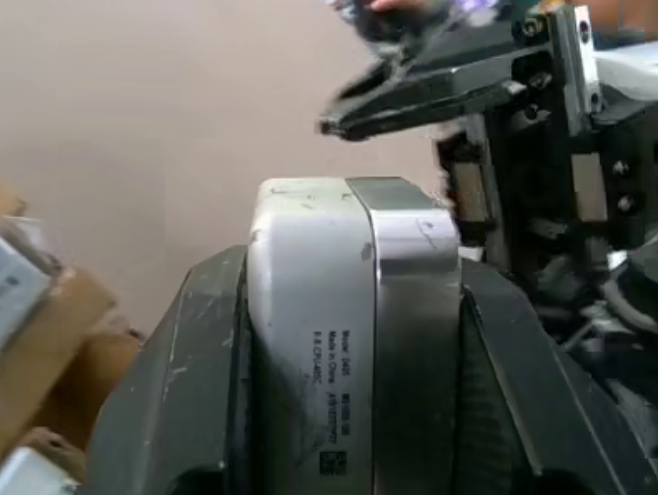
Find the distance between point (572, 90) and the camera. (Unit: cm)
around 16.9cm
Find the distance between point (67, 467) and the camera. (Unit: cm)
around 16.9cm
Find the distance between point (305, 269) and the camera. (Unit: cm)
around 7.3cm
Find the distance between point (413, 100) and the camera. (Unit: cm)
around 15.2cm
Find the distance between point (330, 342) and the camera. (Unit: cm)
around 7.3cm
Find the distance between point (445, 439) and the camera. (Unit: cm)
around 7.5cm
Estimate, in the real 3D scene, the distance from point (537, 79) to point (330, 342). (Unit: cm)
around 12.6cm
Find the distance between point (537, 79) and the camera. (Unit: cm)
around 17.4cm
